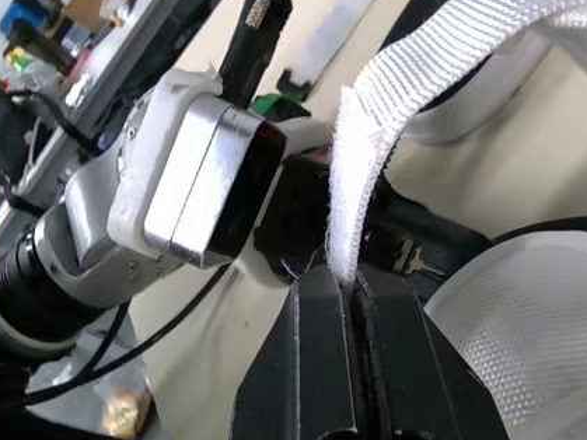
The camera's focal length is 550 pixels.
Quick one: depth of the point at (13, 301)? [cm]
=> About 26.7 cm.
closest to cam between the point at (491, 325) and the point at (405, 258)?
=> The point at (491, 325) is closer to the camera.
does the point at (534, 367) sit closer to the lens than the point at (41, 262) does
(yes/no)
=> Yes.
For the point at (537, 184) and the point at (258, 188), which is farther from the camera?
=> Probably the point at (537, 184).
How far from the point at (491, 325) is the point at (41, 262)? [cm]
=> Looks like 21.5 cm.
